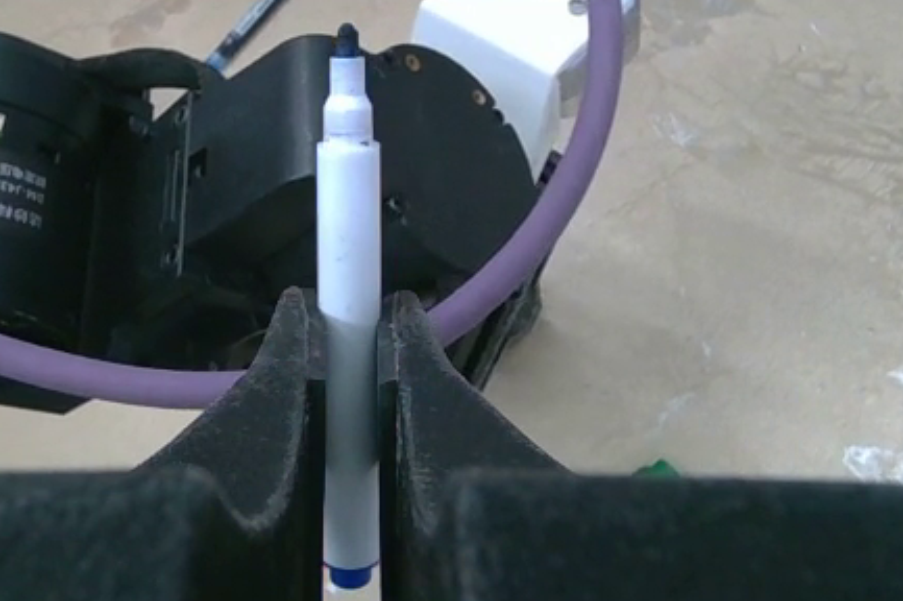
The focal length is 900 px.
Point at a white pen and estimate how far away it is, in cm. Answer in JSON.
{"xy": [351, 253], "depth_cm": 12.5}
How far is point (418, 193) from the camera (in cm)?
18.4
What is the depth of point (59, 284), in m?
0.199
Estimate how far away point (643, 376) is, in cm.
38.4
